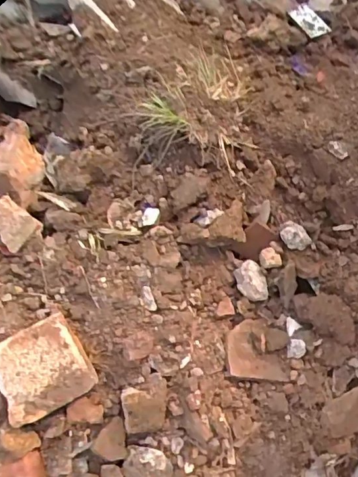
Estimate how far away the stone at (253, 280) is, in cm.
73.2
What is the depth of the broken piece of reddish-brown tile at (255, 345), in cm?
71.3
